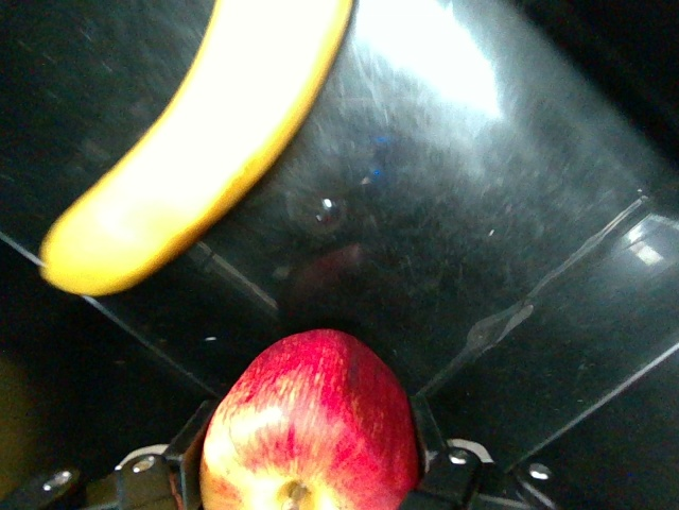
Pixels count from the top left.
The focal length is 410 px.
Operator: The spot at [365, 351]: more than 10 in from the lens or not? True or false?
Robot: False.
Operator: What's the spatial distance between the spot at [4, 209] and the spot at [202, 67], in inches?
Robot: About 5.3 in.
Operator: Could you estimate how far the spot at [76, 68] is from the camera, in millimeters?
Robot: About 162 mm.
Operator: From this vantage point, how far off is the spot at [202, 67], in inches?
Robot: About 4.8 in.
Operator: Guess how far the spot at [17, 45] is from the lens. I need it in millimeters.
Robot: About 162 mm.
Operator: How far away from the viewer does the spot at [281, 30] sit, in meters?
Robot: About 0.117 m.
